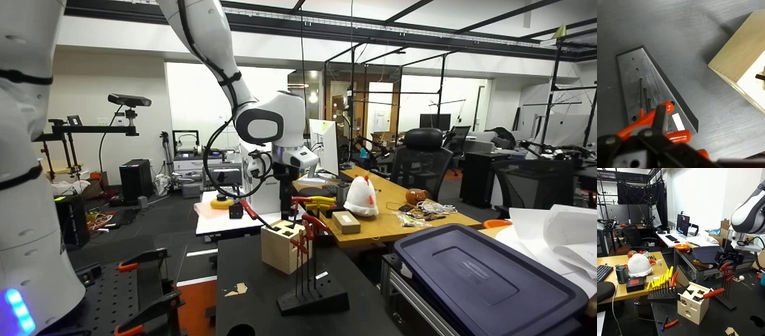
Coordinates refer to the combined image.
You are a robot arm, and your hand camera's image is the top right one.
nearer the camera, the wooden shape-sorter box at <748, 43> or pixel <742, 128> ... The wooden shape-sorter box at <748, 43>.
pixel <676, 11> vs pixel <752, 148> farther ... Pixel <752, 148>.
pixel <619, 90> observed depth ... 41.1 cm.
